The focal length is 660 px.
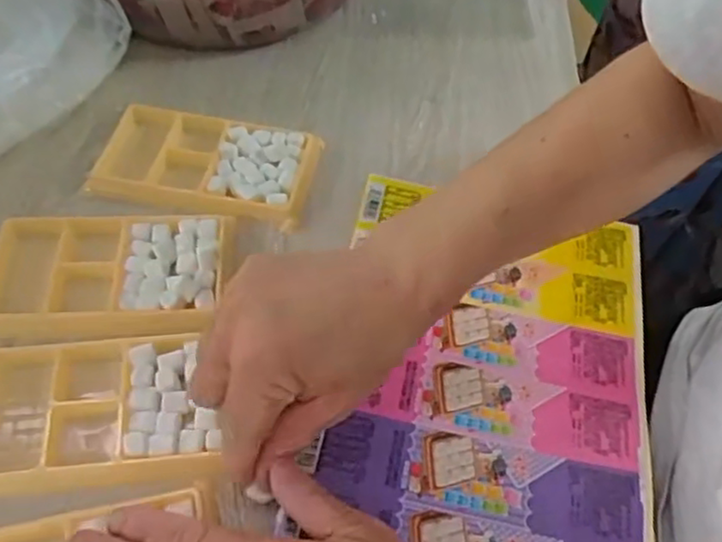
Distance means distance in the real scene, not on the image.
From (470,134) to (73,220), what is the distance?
0.879 feet

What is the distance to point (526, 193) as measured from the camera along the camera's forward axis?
1.037ft

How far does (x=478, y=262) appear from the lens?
304 mm

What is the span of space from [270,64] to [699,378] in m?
0.354

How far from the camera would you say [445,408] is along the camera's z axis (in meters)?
0.344

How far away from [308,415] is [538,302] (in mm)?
165

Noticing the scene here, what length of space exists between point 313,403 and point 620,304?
201 millimetres

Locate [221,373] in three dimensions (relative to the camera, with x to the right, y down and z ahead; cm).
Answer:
(-5.9, 4.3, 28.1)

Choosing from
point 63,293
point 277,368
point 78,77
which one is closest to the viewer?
point 277,368

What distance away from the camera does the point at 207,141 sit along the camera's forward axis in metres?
0.452

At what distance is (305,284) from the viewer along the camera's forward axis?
0.933ft

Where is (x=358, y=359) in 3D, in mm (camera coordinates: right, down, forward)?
(-1, 37, 278)

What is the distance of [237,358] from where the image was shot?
271 mm

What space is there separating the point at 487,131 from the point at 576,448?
23.3 cm

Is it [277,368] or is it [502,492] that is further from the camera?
[502,492]

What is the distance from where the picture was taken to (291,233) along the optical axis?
0.405 meters

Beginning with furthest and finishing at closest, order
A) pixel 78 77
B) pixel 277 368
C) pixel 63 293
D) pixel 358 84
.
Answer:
pixel 358 84 > pixel 78 77 > pixel 63 293 > pixel 277 368

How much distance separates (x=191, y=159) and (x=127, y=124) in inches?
2.17

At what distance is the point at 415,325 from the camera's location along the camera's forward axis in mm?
289

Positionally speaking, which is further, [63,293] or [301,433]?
[63,293]

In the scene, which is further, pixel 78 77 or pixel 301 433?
pixel 78 77

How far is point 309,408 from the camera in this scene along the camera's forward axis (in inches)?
11.49

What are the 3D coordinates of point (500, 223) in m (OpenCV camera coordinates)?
(0.065, -0.022, 0.310)
